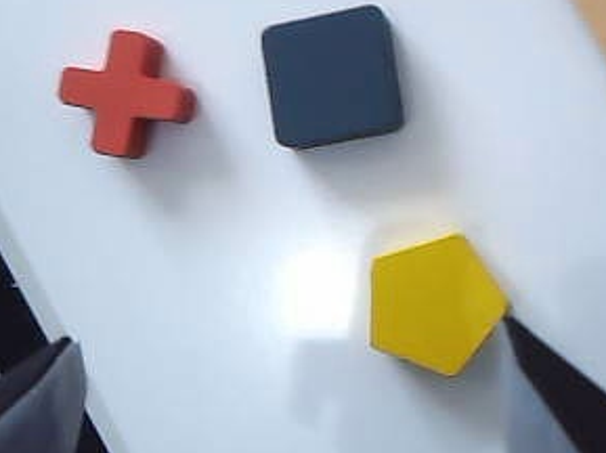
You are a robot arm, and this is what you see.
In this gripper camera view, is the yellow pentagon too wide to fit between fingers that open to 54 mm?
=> nope
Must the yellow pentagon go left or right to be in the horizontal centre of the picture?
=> left
